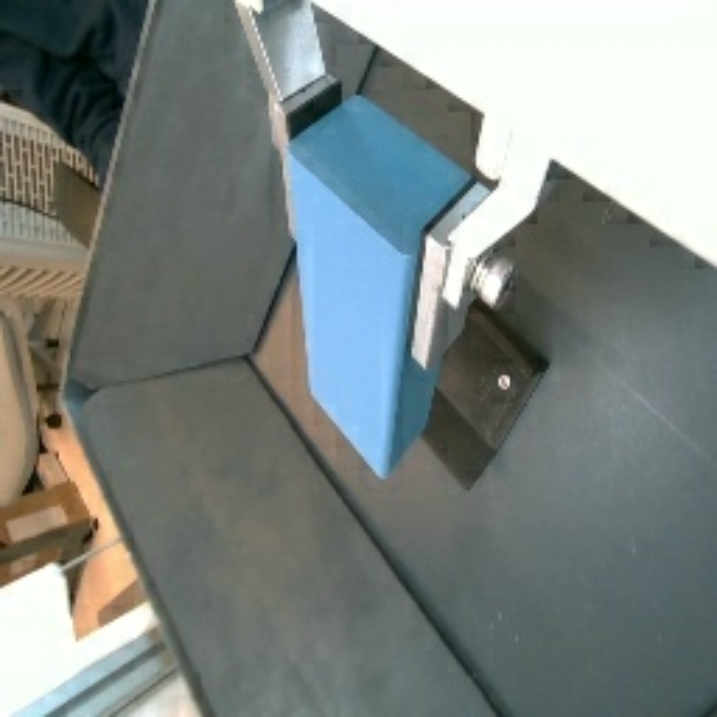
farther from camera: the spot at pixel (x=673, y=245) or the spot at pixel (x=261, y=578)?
The spot at pixel (x=261, y=578).

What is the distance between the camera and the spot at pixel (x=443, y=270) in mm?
108 millimeters.

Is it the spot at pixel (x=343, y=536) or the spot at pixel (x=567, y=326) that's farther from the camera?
The spot at pixel (x=343, y=536).

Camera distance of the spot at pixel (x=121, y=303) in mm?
541 millimeters.

